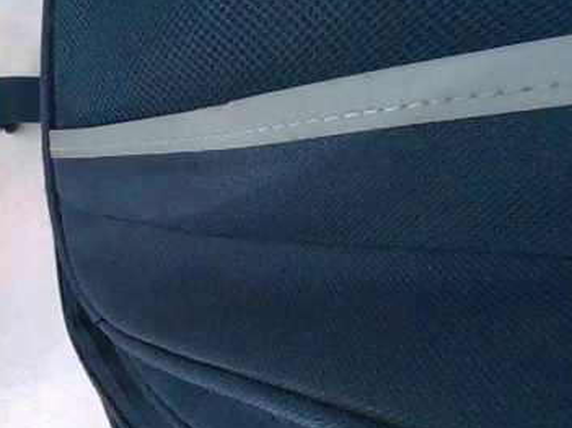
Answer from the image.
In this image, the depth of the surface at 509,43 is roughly four inches.
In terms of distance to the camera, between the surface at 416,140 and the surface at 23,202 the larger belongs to the surface at 23,202.
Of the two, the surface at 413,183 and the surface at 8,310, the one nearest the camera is the surface at 413,183.
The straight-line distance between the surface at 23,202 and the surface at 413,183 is eleven inches.
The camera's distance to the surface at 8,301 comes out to fourteen inches.
